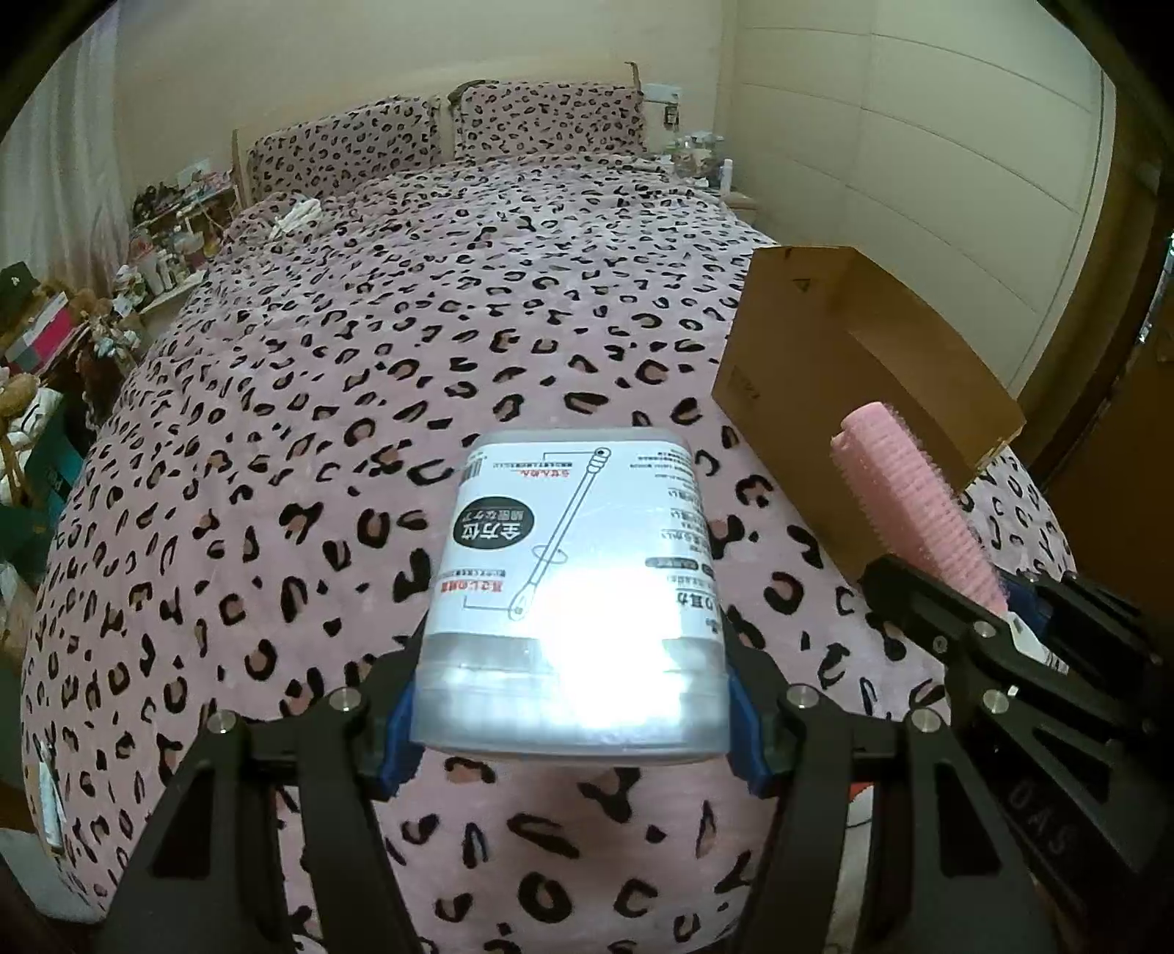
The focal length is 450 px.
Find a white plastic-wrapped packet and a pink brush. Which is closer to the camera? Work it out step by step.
White plastic-wrapped packet: at (572, 634), depth ~ 7.8 cm
Pink brush: at (910, 508), depth ~ 10.2 cm
Compare the depths: 7.8 < 10.2
Closer: white plastic-wrapped packet
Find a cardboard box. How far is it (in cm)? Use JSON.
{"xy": [829, 336], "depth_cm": 25.6}
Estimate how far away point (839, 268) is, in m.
0.33
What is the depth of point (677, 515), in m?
0.09
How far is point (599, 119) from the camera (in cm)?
126.5
